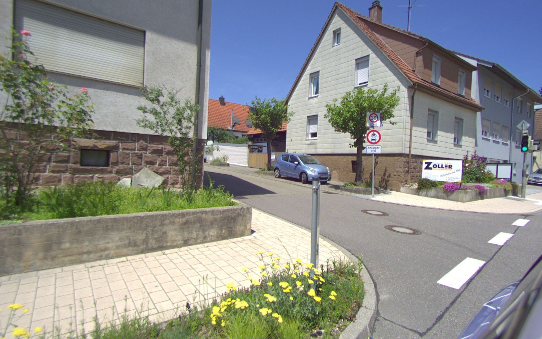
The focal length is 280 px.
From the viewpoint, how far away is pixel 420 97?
13670 mm

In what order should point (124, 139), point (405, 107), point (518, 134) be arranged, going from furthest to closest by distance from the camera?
point (518, 134) → point (405, 107) → point (124, 139)

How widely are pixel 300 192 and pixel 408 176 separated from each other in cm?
613

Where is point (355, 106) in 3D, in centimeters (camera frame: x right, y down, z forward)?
(368, -238, 1168)

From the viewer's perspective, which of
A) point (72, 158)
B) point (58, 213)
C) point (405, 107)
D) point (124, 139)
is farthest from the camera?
point (405, 107)

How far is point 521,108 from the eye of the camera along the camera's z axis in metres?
24.6

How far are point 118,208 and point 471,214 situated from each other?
9.55 metres

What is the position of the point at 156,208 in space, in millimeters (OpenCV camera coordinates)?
(-1771, 638, 4461)

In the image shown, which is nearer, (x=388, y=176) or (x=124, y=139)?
(x=124, y=139)

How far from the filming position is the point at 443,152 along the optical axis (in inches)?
608

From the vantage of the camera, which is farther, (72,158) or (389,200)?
(389,200)

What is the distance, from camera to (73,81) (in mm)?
5752

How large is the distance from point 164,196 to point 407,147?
11642 millimetres

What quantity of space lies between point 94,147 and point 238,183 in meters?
6.78

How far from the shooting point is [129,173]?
644 centimetres

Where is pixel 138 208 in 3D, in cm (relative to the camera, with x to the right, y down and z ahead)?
(-198, 62, 431)

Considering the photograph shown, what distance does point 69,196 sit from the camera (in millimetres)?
4295

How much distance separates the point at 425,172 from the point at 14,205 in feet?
45.7

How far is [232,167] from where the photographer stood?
74.5 feet

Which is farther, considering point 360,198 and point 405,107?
point 405,107

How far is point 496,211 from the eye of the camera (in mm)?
9525

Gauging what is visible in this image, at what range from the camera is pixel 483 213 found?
8.72 metres

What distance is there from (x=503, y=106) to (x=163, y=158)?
25098 mm
